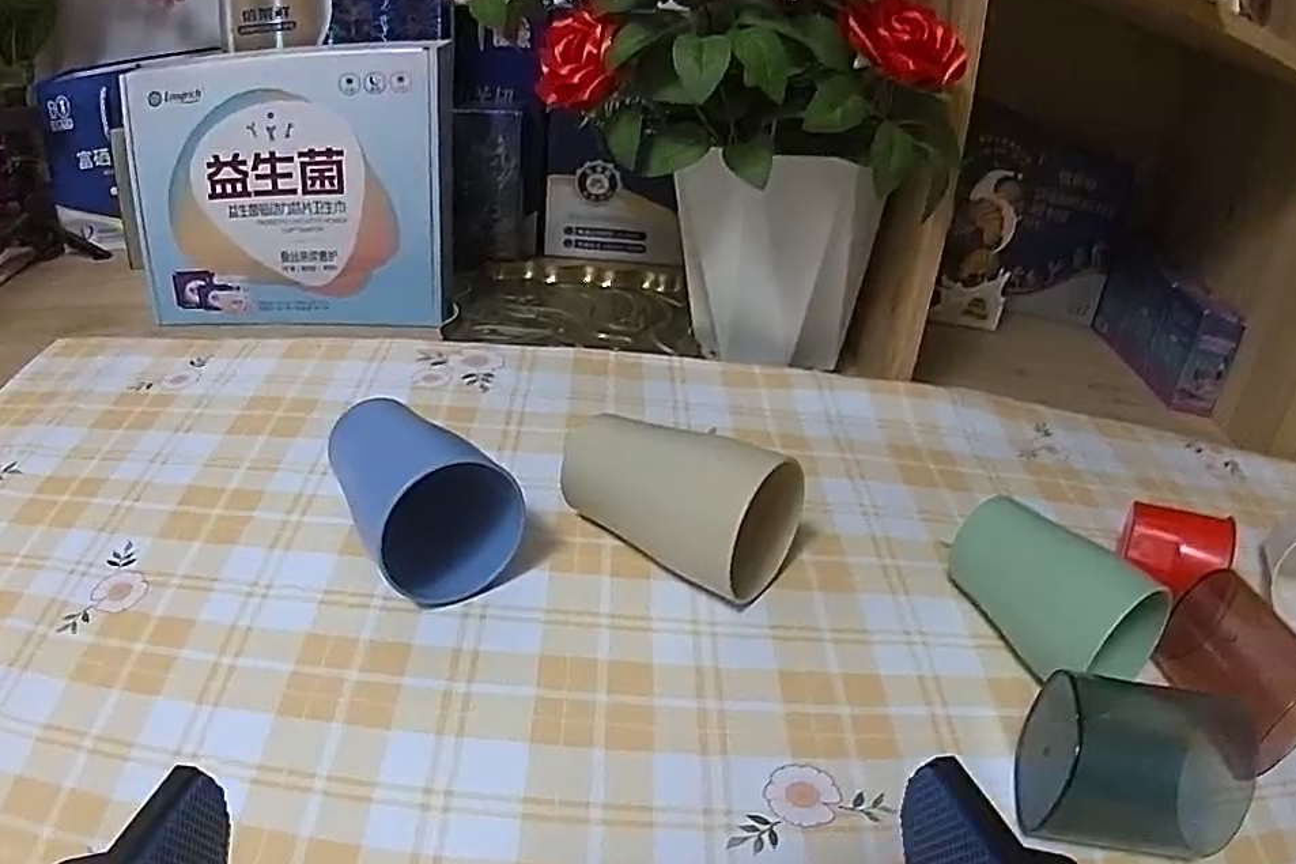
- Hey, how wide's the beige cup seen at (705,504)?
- Approx. 6.1 cm
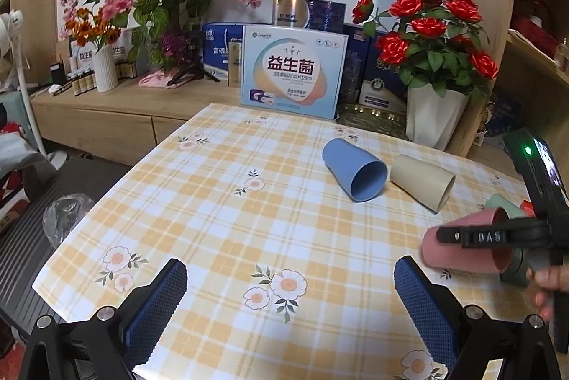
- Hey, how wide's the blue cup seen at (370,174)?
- Approx. 6.4 cm
